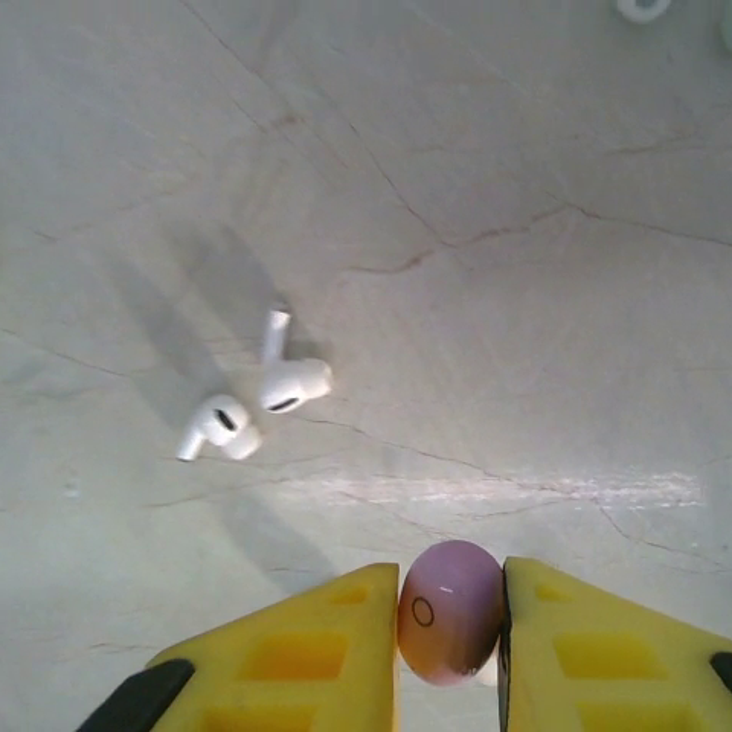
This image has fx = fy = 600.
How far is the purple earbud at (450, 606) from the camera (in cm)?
8.0
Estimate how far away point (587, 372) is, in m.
0.172
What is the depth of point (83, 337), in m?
0.206
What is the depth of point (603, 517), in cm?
18.2
